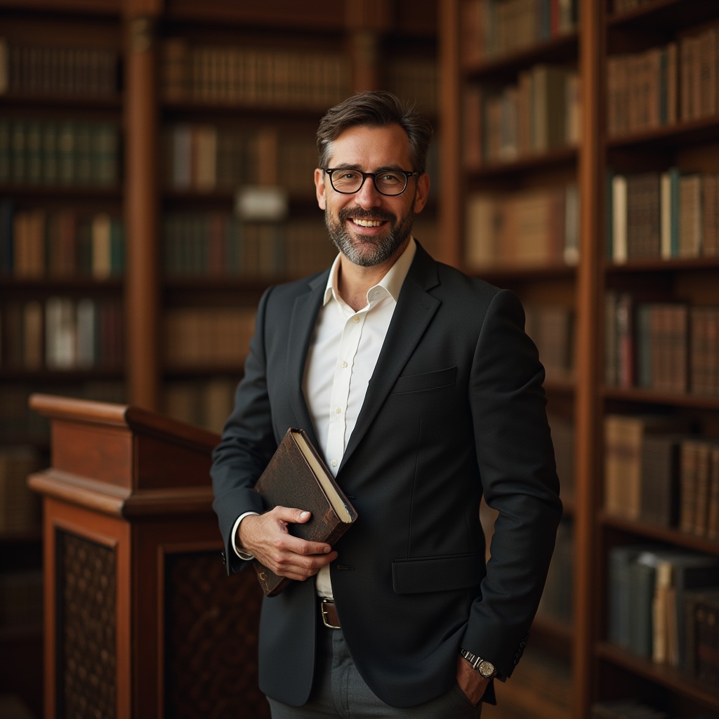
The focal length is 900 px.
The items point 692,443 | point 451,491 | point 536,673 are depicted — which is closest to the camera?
point 451,491

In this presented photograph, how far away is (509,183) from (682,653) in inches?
91.2

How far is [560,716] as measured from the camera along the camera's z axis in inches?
143

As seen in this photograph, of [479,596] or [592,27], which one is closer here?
[479,596]

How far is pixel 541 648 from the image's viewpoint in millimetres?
4137

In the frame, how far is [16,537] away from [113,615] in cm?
243

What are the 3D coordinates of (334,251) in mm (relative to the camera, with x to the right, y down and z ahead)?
(-129, -563, 4691)

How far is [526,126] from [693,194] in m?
1.07

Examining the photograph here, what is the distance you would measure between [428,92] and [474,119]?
86 cm

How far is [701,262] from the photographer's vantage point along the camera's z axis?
2.95m

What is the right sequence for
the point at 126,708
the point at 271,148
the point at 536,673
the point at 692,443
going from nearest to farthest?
the point at 126,708, the point at 692,443, the point at 536,673, the point at 271,148

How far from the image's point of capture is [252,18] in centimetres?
460

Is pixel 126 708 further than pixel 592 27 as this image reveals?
No

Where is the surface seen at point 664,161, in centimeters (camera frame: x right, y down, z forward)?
(114, -74, 338)

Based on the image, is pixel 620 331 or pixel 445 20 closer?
pixel 620 331

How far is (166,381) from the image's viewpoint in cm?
474

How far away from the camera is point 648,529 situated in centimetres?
312

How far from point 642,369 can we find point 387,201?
1844mm

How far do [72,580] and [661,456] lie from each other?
76.9 inches

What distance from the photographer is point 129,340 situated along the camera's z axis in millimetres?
4508

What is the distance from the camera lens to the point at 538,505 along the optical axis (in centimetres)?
160

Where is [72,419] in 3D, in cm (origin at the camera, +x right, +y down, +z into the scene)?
(-68, 14, 215)

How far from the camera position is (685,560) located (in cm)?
307
